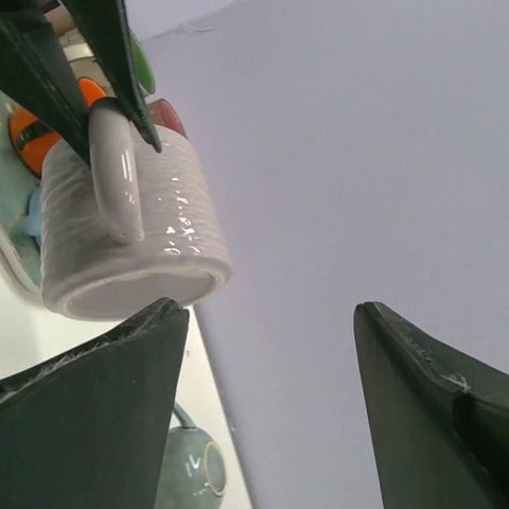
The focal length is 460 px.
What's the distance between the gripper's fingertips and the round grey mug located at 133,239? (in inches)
The separation between the fingertips and the round grey mug located at 133,239 measures 2.9 in.

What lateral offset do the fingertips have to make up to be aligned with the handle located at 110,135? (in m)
The side-to-side move that centers the gripper on the handle located at 110,135 is 0.065 m left.

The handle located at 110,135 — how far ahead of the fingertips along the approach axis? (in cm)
For the fingertips to be even with the handle located at 110,135, the arm must advance 7.3 cm.

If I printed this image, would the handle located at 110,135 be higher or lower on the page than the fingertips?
The handle located at 110,135 is higher in the image.

